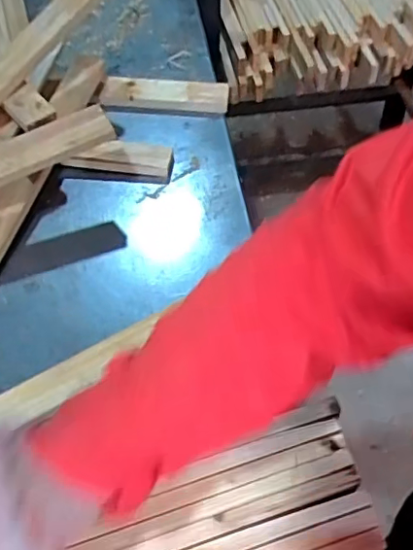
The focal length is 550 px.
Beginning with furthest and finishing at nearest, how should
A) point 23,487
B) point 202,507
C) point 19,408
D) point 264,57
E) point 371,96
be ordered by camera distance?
point 371,96 > point 264,57 > point 19,408 > point 202,507 > point 23,487

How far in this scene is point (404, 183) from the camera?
0.786ft

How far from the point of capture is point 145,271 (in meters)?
0.596

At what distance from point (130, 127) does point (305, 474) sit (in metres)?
0.498

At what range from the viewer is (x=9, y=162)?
1.876 feet

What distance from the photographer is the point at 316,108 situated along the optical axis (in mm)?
1789

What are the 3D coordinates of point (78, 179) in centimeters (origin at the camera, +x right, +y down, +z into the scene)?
(-15.6, -11.5, 68.1)

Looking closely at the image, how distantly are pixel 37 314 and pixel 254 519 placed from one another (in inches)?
11.98

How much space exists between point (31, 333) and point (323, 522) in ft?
1.091

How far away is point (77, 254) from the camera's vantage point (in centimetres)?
63.4

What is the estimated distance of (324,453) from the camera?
0.438 m

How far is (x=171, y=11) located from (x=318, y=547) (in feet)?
2.722

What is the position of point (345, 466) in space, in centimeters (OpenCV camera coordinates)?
(11.1, 15.3, 43.0)

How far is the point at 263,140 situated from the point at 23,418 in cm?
151.2

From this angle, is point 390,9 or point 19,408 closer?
point 19,408

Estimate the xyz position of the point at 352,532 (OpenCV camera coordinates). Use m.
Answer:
(0.109, 0.193, 0.398)

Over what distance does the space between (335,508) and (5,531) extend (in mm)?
251

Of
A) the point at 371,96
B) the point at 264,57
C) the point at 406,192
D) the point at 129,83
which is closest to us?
the point at 406,192

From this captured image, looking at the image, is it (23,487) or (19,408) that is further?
(19,408)

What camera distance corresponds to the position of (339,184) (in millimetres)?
290

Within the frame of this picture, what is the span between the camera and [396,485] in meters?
1.133

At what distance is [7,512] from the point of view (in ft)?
0.883

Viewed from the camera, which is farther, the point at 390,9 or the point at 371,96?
the point at 371,96
